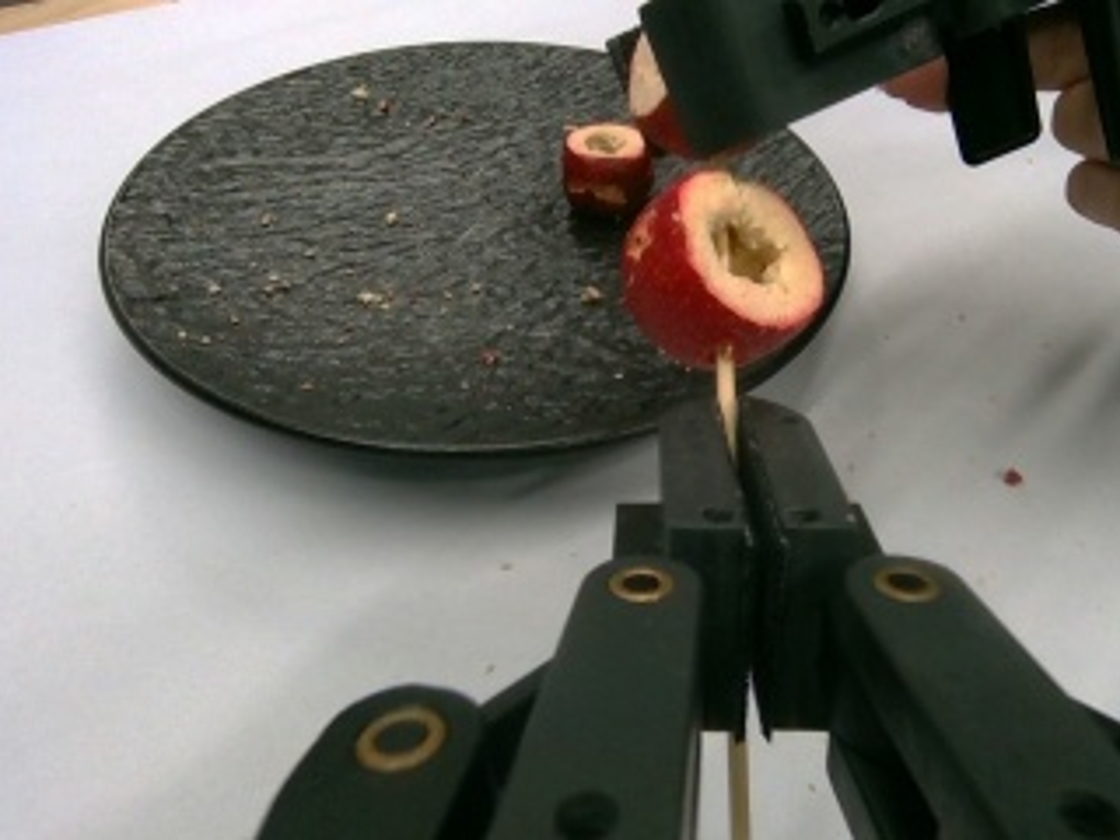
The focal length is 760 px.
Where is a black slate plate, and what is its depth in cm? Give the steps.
Location: (348, 253)
Opposite edges: (123, 324), (609, 220)
Size in the image = sqrt((609 - 123)^2 + (324 - 220)^2) = 497 px
Actual size: about 13.4 cm
Depth = focal length * actual size / size in the image = 760 * 13.4 / 497 = 20.5 cm
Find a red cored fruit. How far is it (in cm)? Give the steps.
Location: (607, 155)
Opposite edges: (607, 124), (607, 215)
Size in the image = 215 - 124 = 91 px
Actual size: about 2.9 cm
Depth = focal length * actual size / size in the image = 760 * 2.9 / 91 = 24.2 cm
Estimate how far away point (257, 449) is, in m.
0.183
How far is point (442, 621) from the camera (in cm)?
15.8
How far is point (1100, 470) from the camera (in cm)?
19.9
